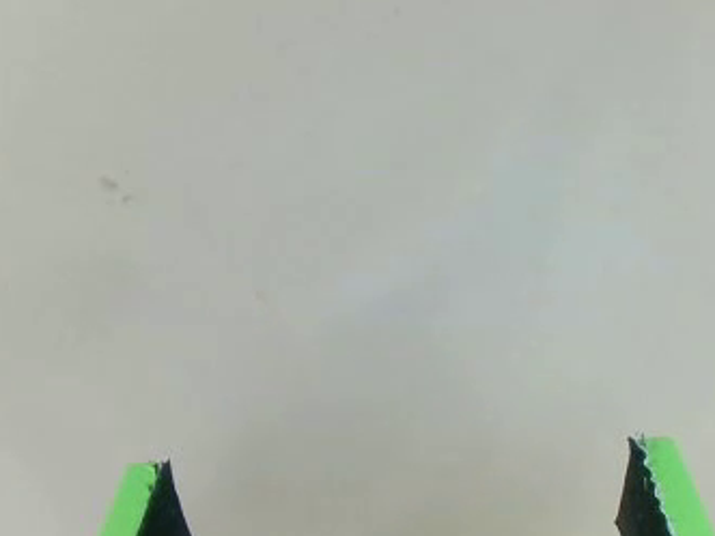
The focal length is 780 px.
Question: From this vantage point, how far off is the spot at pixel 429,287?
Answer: 35.1 cm

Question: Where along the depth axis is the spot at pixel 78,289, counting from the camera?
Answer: 36.3 cm

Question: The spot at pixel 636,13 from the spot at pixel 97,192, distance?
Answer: 27.9 cm

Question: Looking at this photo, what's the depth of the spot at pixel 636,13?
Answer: 35.5 cm

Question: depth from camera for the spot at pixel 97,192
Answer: 36.6 cm

